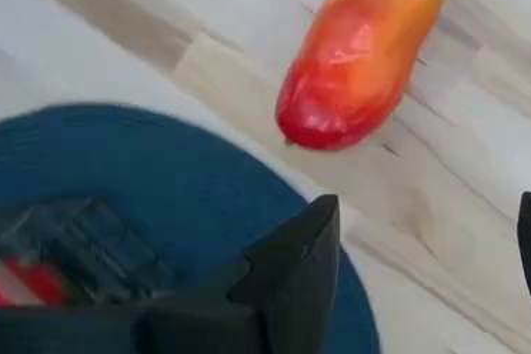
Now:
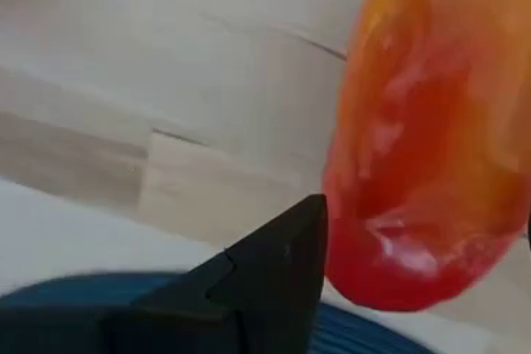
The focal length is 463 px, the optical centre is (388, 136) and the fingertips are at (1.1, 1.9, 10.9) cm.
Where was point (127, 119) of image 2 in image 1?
[190, 18]
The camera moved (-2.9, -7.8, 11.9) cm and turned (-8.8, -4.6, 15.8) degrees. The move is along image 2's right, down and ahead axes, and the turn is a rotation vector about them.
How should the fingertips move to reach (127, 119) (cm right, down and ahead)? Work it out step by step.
Same point in image 1: (190, 18)
Lens distortion: small
With the camera's turn undone = (190, 18) rotated by (8.8, 4.6, -15.8) degrees = (191, 0)
Shift in y = 0 - 119 = -119 px
Pixels from centre = 0 - 136 = -136 px
Depth = (focal length × move down - pixels from centre × move ahead) / shift = (463 × (-7.8) - (-136) × 11.9) / (-119) = (-3611.4 - (-1618.4)) / (-119) = -1993 / (-119) = 16.7 cm
Right of the camera = (x - centre x) × depth / focal length = (127 - 388) × 16.7 / 463 = -9.4 cm
Down from the camera = (y - centre y) × depth / focal length = (119 - 136) × 16.7 / 463 = -0.6 cm
Offset = (right, down, depth) - fingertips = (-9.4, -0.6, 16.7) - (1.1, 1.9, 10.9) = (-10.5, -2.5, 5.8) cm
Is that point where the fingertips would close? no
